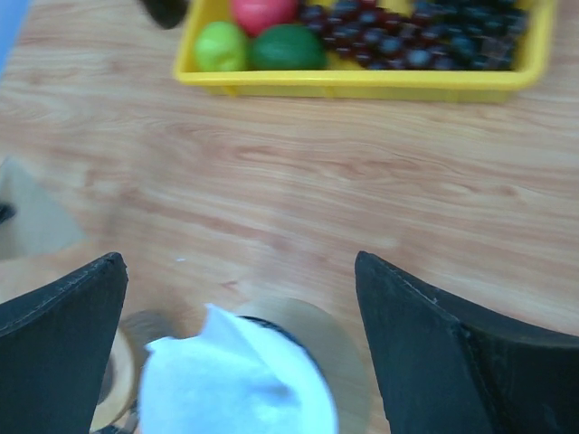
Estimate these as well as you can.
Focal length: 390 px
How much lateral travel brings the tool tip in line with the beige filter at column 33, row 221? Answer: My estimate is 0.204 m left.
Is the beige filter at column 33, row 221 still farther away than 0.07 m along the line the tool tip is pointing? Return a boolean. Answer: True
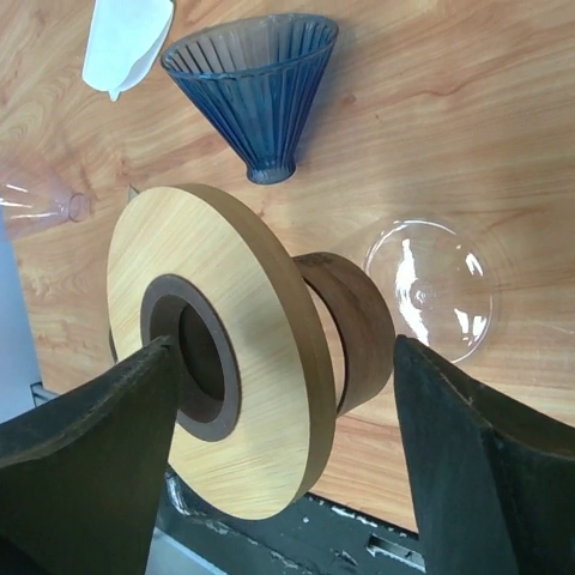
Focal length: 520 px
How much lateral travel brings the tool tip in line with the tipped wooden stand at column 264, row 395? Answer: My estimate is 0.001 m left.
